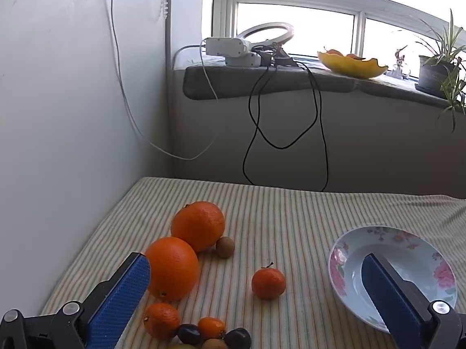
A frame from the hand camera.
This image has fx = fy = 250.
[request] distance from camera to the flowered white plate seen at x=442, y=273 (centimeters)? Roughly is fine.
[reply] 24 cm.
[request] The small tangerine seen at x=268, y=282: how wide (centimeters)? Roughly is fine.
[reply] 4 cm.
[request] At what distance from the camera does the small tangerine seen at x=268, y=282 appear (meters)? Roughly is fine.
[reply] 0.24 m.
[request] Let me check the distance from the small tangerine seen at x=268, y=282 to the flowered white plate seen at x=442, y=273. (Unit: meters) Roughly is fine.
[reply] 0.22 m.
